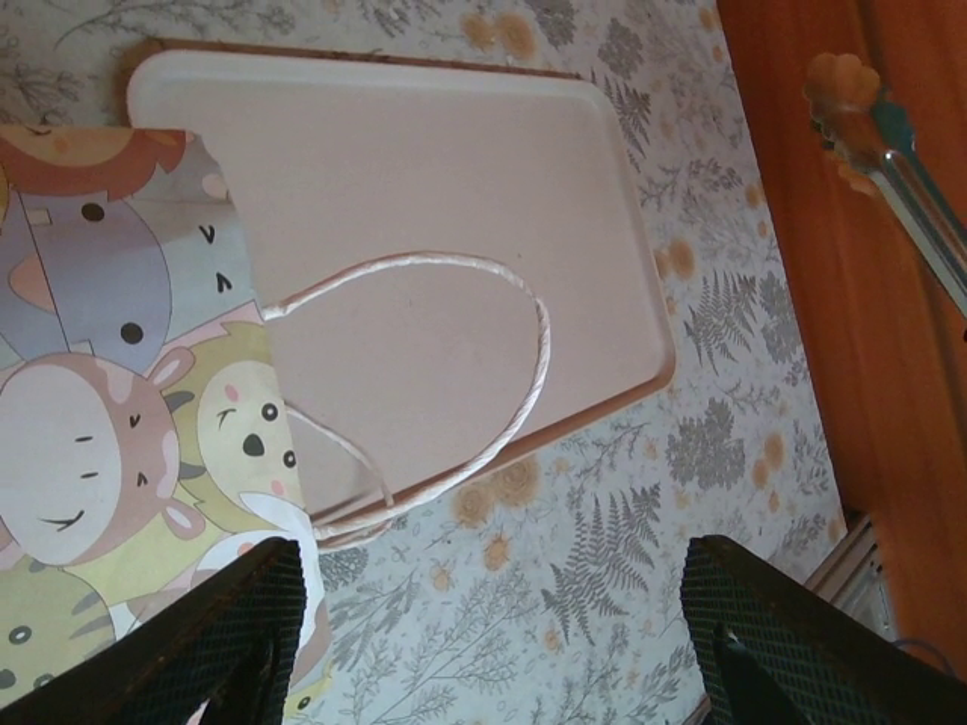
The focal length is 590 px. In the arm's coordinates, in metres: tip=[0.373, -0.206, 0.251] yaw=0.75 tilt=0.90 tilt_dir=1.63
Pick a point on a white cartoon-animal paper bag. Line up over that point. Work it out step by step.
White cartoon-animal paper bag: at (148, 468)
Going straight down, the gripper lands at: (268, 522)
Error right in the picture ≈ -0.035 m
Error up in the picture ≈ 0.016 m
Picture right, in the arm's axes = (cos(yaw), sin(yaw)) = (cos(0.75), sin(0.75)) = (0.732, 0.682)
Picture up, in the arm's axes = (-sin(yaw), cos(yaw)) = (-0.682, 0.732)
Move = error right · picture right + error up · picture up = -0.035 · (0.732, 0.682) + 0.016 · (-0.682, 0.732) = (-0.037, -0.012) m
Target = tip + move = (0.373, -0.206) + (-0.037, -0.012) = (0.336, -0.218) m
Length of the move = √((-0.037)² + (-0.012)²) = 0.039 m
Already lined up (within 0.02 m)? 0.039 ≥ 0.02, so no
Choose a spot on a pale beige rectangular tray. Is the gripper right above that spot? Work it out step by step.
Pale beige rectangular tray: at (354, 162)
Going straight down, the gripper lands at: (268, 522)
Error right in the picture ≈ 0.079 m
Error up in the picture ≈ 0.204 m
Picture right, in the arm's axes = (cos(yaw), sin(yaw)) = (cos(0.75), sin(0.75)) = (0.732, 0.682)
Picture up, in the arm's axes = (-sin(yaw), cos(yaw)) = (-0.682, 0.732)
Move = error right · picture right + error up · picture up = 0.079 · (0.732, 0.682) + 0.204 · (-0.682, 0.732) = (-0.081, 0.203) m
Target = tip + move = (0.373, -0.206) + (-0.081, 0.203) = (0.292, -0.003) m
Length of the move = √((-0.081)² + 0.203²) = 0.219 m
Lined up (within 0.02 m)? 0.219 ≥ 0.02, so no
